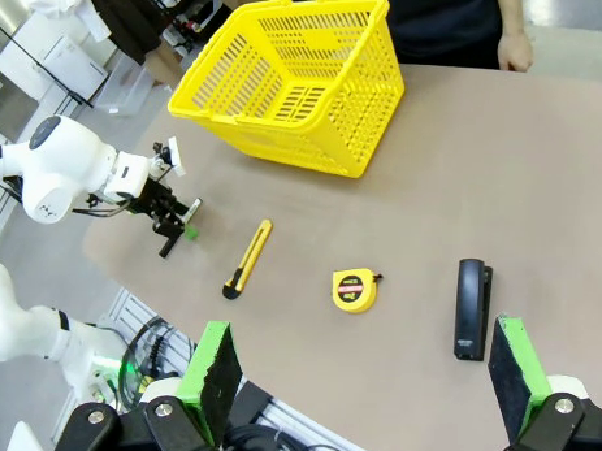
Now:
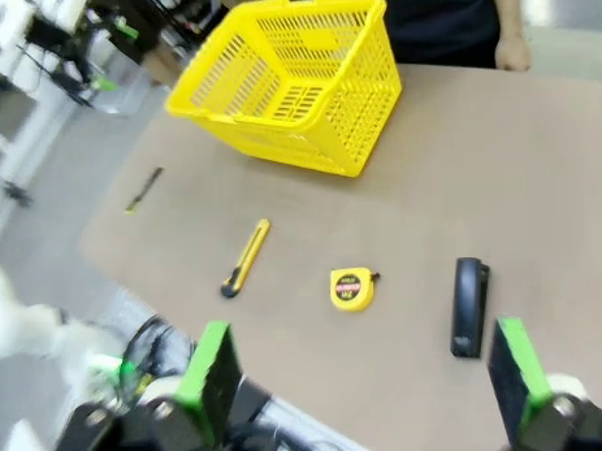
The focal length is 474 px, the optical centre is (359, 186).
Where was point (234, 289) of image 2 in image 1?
[236, 290]
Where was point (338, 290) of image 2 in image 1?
[341, 291]
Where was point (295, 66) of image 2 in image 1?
[298, 67]
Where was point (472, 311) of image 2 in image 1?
[475, 313]
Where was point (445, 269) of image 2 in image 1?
[448, 270]
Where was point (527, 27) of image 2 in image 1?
[529, 26]
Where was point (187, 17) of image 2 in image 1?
[189, 17]
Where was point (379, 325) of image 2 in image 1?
[381, 327]
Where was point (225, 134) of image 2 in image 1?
[227, 135]
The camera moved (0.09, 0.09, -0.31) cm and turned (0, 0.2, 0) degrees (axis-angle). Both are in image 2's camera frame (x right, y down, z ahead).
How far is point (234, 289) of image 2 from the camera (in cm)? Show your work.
Same point in image 1: (236, 290)
Lens distortion: small
Corrected for the turn = (236, 290) rotated by (0, -0.2, 0) degrees = (234, 290)
Disparity in y = 290 − 289 = 1 px, too small to triangulate
Depth ≈ 72.8 cm
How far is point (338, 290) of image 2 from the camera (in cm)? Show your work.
Same point in image 1: (341, 291)
Lens distortion: small
Corrected for the turn = (341, 291) rotated by (0, -0.2, 0) degrees = (339, 291)
Disparity in x = 339 − 338 = 1 px, too small to triangulate
Depth ≈ 62.9 cm
